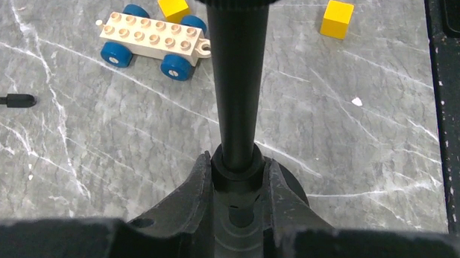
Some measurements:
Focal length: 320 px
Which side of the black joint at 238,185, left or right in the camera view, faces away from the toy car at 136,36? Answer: right
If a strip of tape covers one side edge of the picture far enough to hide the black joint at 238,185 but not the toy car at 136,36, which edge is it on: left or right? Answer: right
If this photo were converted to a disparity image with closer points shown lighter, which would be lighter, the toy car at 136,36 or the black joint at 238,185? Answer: the black joint
